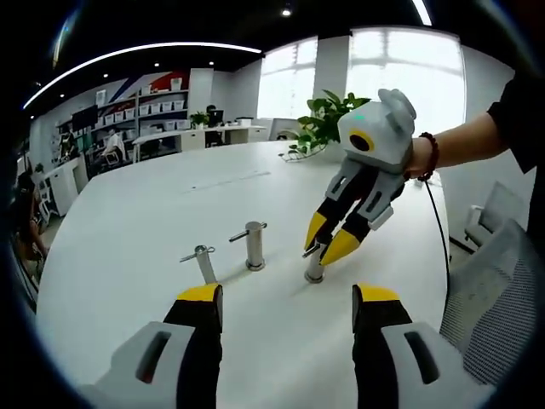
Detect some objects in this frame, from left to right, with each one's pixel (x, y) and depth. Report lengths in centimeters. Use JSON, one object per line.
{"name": "white storage bin", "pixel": [144, 110], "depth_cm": 313.0}
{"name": "white storage bin", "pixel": [166, 106], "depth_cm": 354.7}
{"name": "white storage bin", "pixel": [175, 83], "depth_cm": 342.4}
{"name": "white storage bin", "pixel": [178, 105], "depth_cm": 376.9}
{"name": "white desk", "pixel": [186, 140], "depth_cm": 237.9}
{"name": "green potted plant", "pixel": [199, 119], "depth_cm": 275.8}
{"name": "black monitor", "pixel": [215, 117], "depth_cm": 316.4}
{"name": "green potted plant", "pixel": [319, 131], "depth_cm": 74.2}

